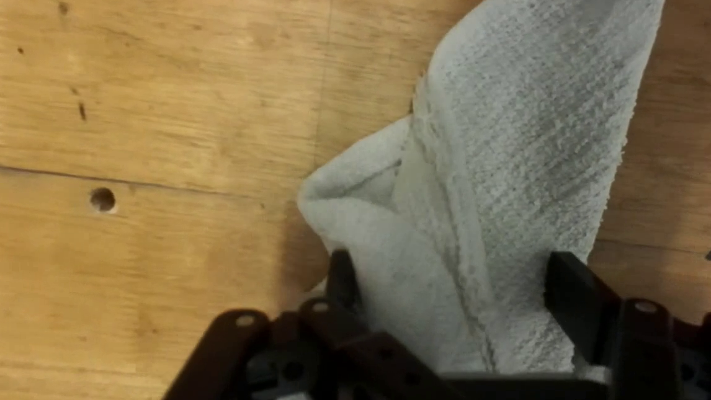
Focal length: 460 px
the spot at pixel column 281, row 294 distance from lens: 0.184 m.
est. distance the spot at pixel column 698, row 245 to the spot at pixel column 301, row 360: 0.161 m.
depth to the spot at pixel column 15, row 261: 0.188 m.
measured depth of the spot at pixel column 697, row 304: 0.177 m.
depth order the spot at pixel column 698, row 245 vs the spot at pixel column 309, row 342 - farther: The spot at pixel column 698, row 245.
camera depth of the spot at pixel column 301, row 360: 0.114 m.
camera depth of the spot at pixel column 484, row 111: 0.157 m.
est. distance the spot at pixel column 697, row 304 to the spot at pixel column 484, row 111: 0.118 m.
